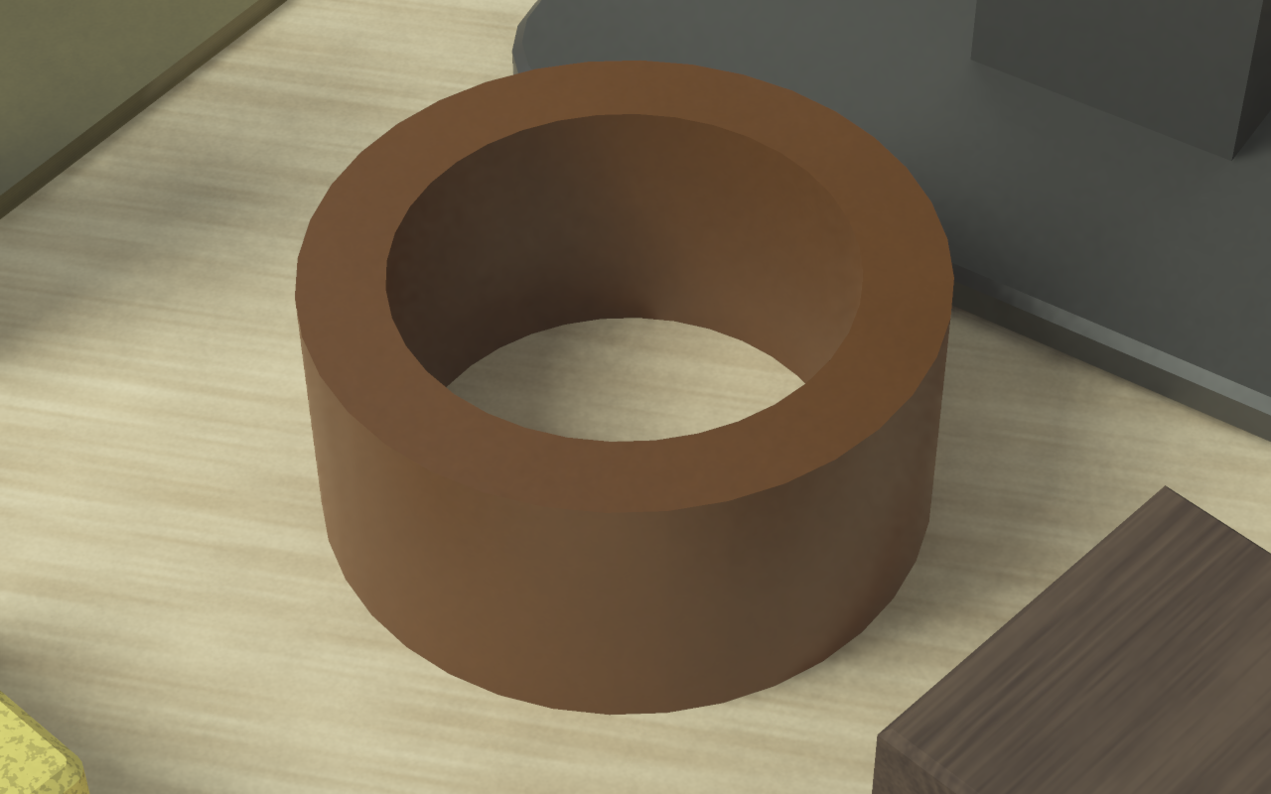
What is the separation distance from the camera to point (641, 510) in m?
0.41

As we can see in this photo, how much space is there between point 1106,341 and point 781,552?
0.09m

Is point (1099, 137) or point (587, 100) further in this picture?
point (1099, 137)

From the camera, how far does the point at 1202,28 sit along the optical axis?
500 mm

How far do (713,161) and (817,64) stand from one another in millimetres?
72

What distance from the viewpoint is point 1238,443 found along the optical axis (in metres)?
0.48

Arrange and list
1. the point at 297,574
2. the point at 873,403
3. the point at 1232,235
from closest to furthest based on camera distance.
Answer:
1. the point at 873,403
2. the point at 297,574
3. the point at 1232,235

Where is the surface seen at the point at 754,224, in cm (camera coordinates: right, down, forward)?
(2.0, -3.0, 47.6)

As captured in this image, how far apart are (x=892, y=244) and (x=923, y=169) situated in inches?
2.86

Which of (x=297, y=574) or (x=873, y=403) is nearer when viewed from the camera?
(x=873, y=403)

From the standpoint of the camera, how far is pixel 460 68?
55.2cm

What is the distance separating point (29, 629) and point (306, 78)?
0.14m

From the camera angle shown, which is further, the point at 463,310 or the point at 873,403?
the point at 463,310

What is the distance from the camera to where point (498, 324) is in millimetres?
493

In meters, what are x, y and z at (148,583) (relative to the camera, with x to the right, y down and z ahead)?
(-0.081, 0.031, 0.459)

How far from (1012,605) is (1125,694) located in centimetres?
9.1

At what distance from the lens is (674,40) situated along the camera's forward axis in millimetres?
541

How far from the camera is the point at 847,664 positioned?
44.6 cm

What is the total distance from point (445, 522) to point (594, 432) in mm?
69

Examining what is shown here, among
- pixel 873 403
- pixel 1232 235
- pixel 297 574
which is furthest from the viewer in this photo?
pixel 1232 235

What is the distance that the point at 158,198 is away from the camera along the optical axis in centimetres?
52.6

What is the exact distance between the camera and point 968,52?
538mm

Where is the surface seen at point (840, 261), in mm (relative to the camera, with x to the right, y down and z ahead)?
(34, -22, 458)
